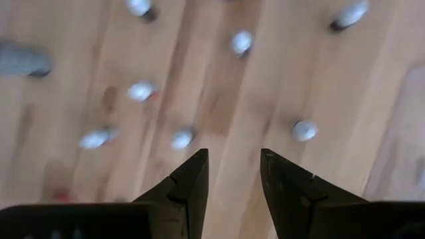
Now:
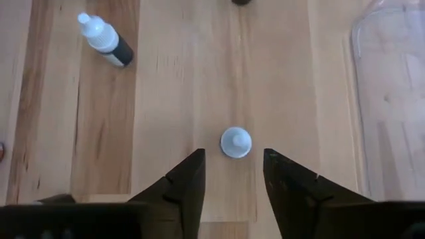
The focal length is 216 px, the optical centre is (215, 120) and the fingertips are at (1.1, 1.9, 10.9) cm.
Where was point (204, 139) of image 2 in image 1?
[278, 126]
